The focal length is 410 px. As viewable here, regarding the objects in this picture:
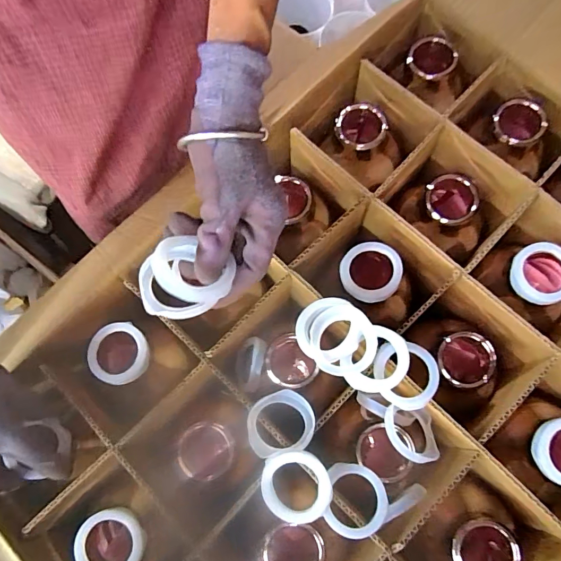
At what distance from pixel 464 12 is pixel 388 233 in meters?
0.255

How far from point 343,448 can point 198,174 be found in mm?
275

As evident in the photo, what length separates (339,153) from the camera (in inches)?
18.66

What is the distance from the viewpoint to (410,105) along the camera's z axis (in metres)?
0.480

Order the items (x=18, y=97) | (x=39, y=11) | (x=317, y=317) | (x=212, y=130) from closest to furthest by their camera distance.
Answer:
(x=212, y=130)
(x=317, y=317)
(x=39, y=11)
(x=18, y=97)

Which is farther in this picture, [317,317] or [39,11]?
[39,11]

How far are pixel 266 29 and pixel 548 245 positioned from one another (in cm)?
30.7

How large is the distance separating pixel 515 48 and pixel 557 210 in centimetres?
17.4

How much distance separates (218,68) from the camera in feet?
0.936

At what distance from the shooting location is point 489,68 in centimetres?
48.0

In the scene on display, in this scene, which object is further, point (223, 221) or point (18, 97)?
point (18, 97)

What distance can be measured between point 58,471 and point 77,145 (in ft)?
1.262

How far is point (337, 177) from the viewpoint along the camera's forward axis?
0.453 meters

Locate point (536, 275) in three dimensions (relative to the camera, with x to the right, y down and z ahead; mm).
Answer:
(254, -1, 420)

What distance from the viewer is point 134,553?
0.316 m

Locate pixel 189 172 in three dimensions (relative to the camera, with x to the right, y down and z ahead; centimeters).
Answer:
(-13.2, -14.7, 62.8)

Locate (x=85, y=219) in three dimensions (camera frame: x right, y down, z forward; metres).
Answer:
(-0.280, -0.081, 0.613)

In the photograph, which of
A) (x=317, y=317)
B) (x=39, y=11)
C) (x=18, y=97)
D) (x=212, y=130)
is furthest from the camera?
(x=18, y=97)

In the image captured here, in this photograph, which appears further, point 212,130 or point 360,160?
point 360,160

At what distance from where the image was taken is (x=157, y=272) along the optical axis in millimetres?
291

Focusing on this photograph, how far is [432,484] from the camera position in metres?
0.343

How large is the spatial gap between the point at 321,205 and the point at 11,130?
0.365m

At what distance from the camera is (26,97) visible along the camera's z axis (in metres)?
0.488
